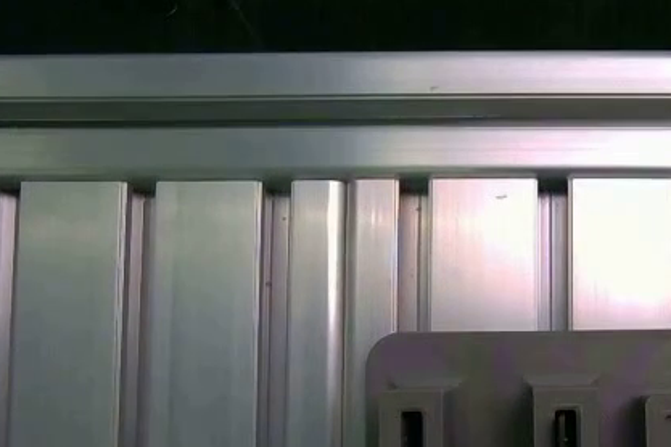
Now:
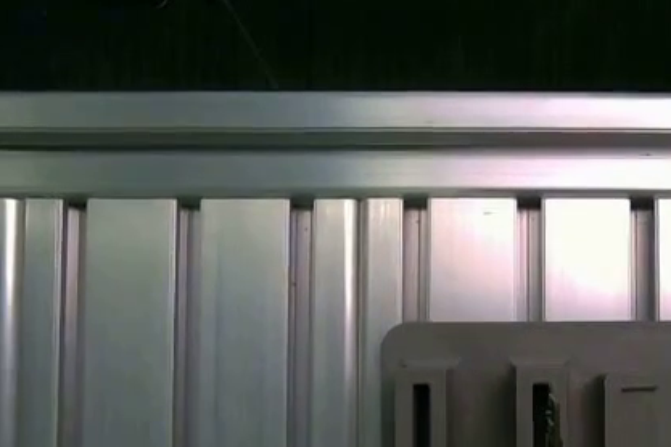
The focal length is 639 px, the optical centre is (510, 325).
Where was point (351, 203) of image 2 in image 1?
[337, 186]
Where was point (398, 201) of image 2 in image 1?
[393, 183]
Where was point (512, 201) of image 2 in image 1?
[532, 183]
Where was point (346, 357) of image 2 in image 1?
[329, 373]
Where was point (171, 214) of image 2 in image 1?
[120, 200]
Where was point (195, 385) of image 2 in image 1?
[146, 406]
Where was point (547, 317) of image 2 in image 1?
[575, 325]
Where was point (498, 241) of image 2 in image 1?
[514, 232]
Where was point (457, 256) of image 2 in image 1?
[465, 250]
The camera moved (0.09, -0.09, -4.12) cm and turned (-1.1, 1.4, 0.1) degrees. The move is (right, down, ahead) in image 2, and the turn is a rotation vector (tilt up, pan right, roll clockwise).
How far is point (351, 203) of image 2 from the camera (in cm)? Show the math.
In image 1: (337, 186)
Lens distortion: small
With the camera's turn undone = (337, 186) rotated by (1.1, -1.4, -0.1) degrees = (319, 172)
Disparity in x = 319 - 351 = -32 px
Pixels from centre = 319 - 510 = -191 px
Depth = (focal length * move right - pixels from centre * move ahead) / disparity = (639 * 0.09 - (-191) * (-4.12)) / (-32) = (57.51 - 786.92) / (-32) = -729.41 / (-32) = 22.8 cm
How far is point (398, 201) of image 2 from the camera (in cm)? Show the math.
In image 1: (393, 183)
Lens distortion: small
With the camera's turn undone = (393, 183) rotated by (1.1, -1.4, -0.1) degrees = (376, 170)
Disparity in y = 170 - 201 = -31 px
Pixels from centre = 170 - 325 = -155 px
Depth = (focal length * move down - pixels from centre * move ahead) / disparity = (639 * (-0.09) - (-155) * (-4.12)) / (-31) = (-57.51 - 638.6) / (-31) = -696.11 / (-31) = 22.5 cm
